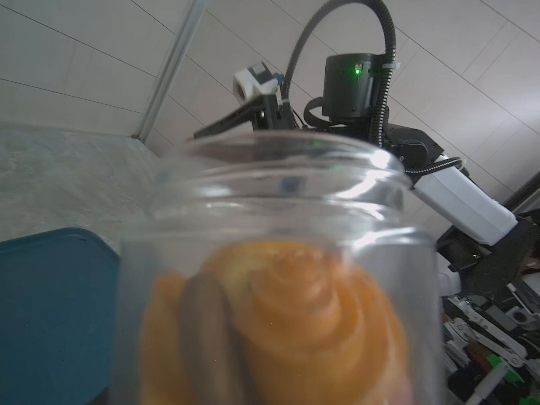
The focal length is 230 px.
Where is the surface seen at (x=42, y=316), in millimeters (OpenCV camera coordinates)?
(-263, 124, 263)

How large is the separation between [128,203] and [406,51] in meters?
0.767

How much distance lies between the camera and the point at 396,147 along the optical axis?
0.286 metres

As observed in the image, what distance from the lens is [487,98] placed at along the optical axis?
572 mm

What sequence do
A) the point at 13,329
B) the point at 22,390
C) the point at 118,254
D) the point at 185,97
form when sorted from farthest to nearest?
1. the point at 185,97
2. the point at 118,254
3. the point at 13,329
4. the point at 22,390

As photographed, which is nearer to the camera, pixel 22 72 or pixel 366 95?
pixel 366 95

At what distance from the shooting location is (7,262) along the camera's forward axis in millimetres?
285

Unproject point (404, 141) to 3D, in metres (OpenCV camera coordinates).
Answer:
(0.170, -0.071, 0.282)

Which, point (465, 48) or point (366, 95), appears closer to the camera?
point (366, 95)

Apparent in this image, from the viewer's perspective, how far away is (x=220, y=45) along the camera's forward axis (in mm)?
695

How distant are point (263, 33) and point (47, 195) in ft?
2.064

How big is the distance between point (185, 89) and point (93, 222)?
0.498 metres

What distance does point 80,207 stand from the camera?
0.418 meters

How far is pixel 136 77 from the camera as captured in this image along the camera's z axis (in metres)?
0.672

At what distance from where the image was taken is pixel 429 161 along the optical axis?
0.293 meters

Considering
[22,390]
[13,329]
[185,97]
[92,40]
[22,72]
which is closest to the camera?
[22,390]

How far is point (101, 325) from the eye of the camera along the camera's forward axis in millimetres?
290

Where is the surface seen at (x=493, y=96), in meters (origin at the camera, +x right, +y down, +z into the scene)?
(0.566, -0.250, 0.568)

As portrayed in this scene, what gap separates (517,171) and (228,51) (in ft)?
2.808

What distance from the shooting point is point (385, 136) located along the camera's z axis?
288mm

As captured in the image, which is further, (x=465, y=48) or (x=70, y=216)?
(x=465, y=48)

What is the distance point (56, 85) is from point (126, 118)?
0.197m

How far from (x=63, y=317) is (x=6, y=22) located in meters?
0.491
